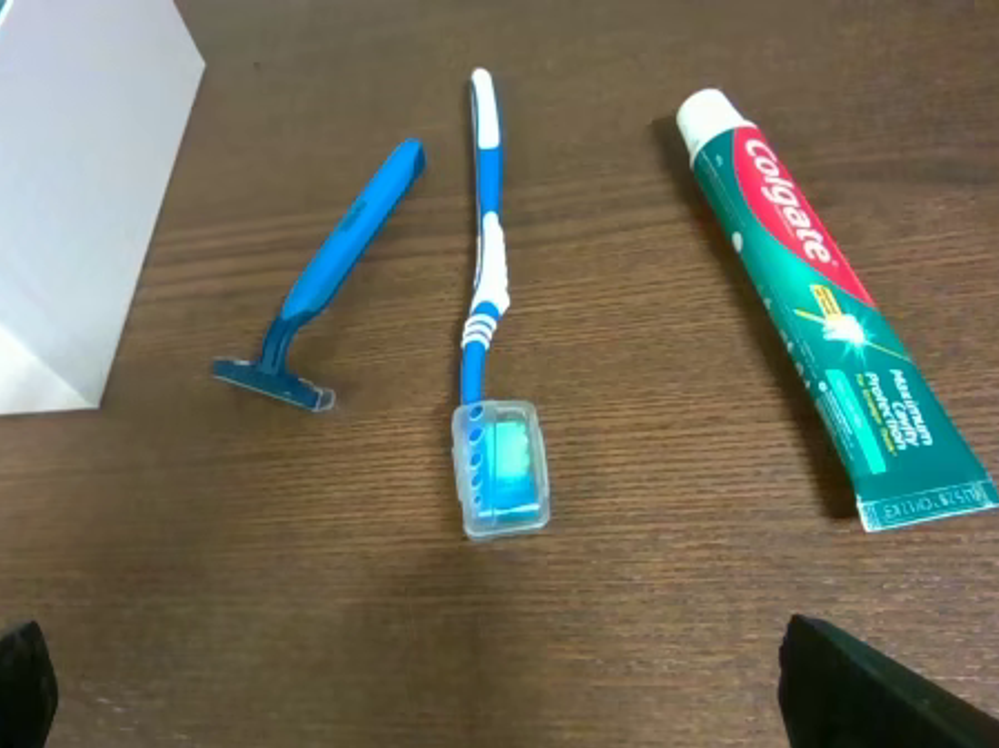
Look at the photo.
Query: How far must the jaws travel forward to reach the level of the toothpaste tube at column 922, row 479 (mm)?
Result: 74
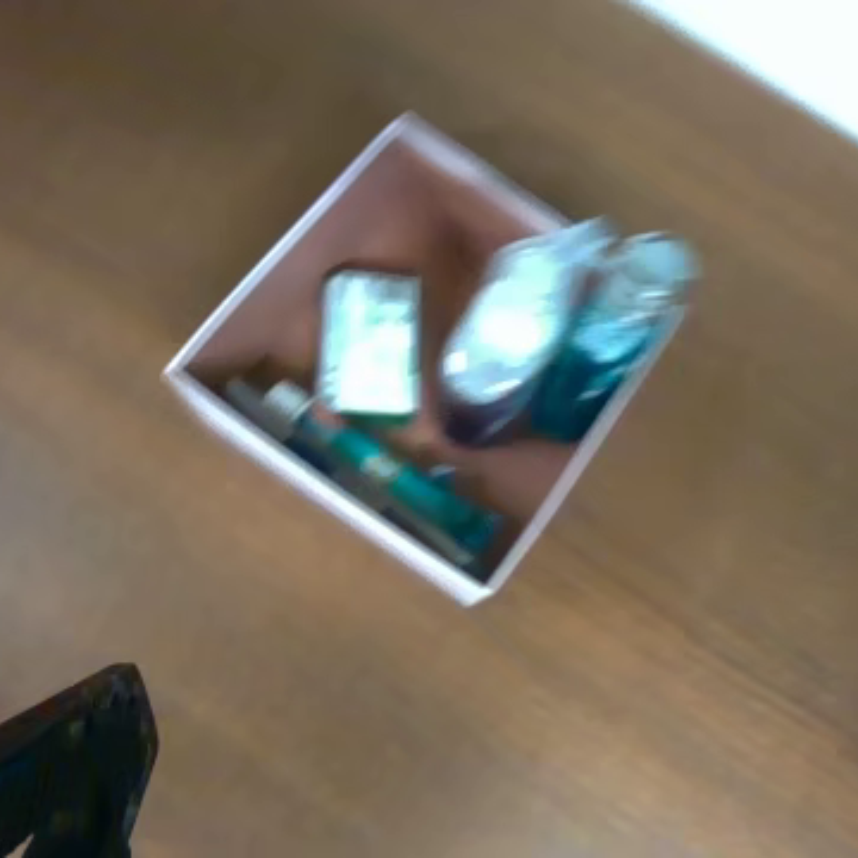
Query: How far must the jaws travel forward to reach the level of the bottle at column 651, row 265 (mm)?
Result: 261
